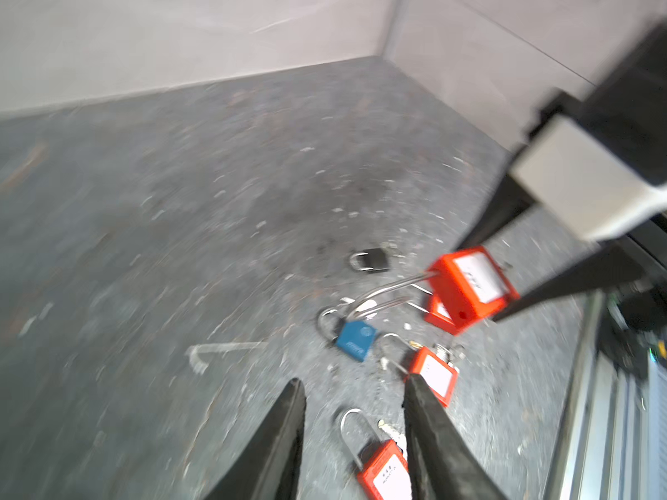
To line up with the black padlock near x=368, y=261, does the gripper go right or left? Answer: right
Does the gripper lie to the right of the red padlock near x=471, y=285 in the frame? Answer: no
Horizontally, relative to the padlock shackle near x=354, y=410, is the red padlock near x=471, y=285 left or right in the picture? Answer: right
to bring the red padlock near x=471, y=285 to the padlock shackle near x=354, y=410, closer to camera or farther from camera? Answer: farther
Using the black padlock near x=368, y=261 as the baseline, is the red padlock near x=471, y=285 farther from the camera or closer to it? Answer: closer
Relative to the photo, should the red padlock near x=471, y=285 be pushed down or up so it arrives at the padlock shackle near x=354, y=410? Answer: down
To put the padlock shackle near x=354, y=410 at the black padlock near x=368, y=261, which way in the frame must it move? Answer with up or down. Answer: up
